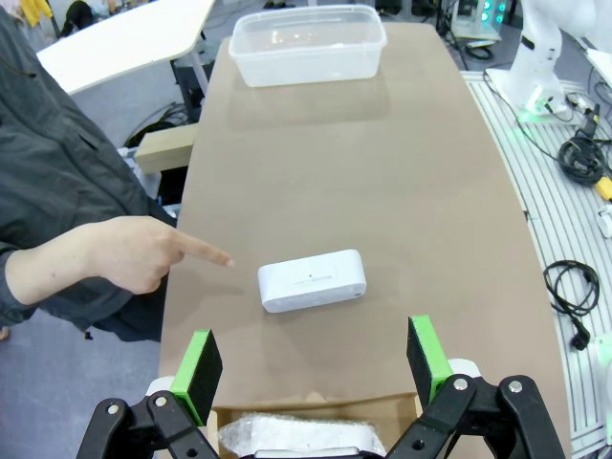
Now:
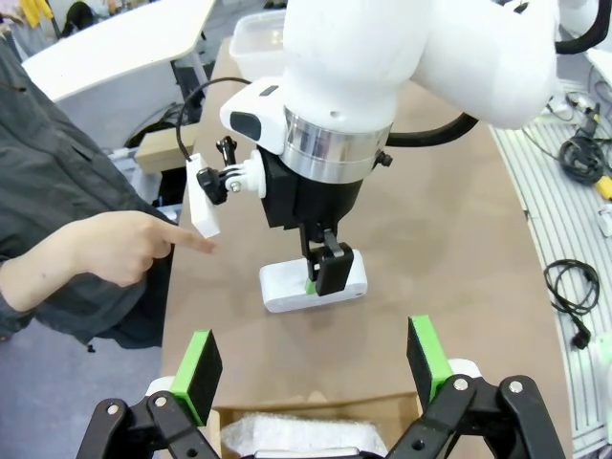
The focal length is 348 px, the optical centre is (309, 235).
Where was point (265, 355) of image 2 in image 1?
[263, 355]
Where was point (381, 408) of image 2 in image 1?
[379, 409]
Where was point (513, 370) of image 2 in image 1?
[512, 370]
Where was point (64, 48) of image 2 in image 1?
[63, 47]
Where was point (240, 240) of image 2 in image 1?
[239, 240]
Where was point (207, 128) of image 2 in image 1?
[207, 129]
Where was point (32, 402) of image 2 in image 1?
[32, 401]
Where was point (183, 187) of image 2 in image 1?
[182, 188]
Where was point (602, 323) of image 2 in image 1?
[602, 324]
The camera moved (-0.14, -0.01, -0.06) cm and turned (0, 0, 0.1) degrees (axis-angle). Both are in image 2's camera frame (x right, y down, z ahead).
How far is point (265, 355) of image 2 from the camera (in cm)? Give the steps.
Same point in image 1: (263, 355)
Lens distortion: small
With the camera's turn undone = (263, 355) rotated by (0, 0, -0.1) degrees = (263, 355)
Parallax in x = 263 - 265 = -2 px, too small to triangulate
Depth ~ 45.5 cm
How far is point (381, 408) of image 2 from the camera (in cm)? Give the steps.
Same point in image 1: (379, 409)
Lens distortion: too large to triangulate
Depth ~ 40.9 cm
